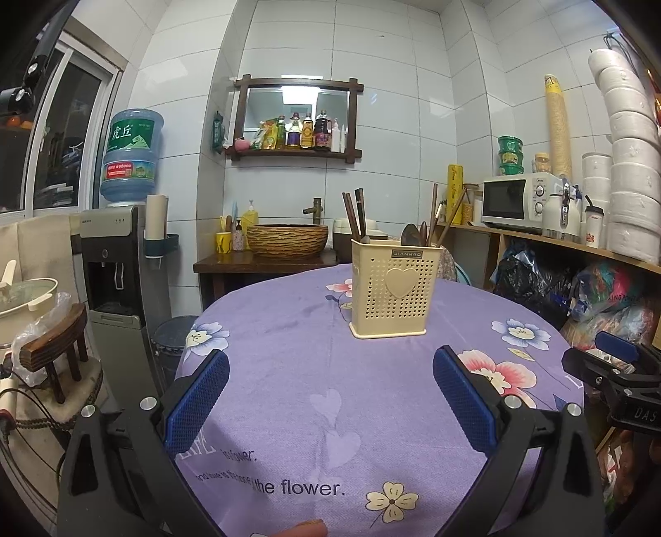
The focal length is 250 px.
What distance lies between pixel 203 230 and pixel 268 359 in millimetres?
941

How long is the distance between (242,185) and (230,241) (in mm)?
351

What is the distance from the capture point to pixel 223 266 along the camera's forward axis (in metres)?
0.964

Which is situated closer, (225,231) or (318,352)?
(318,352)

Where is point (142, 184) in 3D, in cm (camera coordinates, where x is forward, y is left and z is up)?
(73.9, 74.0, 36.6)

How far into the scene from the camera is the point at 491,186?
1050 millimetres

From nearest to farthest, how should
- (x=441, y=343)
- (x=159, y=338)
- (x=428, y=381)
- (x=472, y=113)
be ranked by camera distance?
(x=428, y=381) < (x=441, y=343) < (x=159, y=338) < (x=472, y=113)

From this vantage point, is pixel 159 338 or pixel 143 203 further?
pixel 159 338

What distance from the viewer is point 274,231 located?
997 mm

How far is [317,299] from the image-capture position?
569 millimetres

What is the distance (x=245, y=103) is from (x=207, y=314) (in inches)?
53.05

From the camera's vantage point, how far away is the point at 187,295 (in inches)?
40.35

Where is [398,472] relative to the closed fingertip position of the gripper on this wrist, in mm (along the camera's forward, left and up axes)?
(28, -56, -126)

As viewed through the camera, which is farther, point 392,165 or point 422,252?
point 392,165

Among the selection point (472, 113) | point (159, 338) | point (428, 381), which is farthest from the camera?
point (472, 113)

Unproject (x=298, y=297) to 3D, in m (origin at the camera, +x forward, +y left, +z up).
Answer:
(0.579, 0.076, -0.046)

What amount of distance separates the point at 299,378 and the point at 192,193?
3.191 ft

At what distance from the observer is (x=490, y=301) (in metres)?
0.583

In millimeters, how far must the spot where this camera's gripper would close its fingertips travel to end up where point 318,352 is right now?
238

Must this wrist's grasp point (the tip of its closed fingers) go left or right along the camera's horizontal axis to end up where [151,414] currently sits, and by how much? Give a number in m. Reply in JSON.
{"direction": "left", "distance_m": 0.056}

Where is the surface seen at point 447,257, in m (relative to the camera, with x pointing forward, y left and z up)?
(1.095, -0.539, 0.095)

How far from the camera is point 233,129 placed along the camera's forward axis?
3.989 feet

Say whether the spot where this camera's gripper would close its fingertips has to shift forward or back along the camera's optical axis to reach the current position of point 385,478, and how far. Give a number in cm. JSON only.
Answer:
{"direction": "forward", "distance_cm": 2.3}

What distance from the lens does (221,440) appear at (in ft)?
0.601

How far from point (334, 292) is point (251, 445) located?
1.529 feet

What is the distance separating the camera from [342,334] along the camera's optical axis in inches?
16.33

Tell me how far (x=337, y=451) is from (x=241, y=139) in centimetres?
146.4
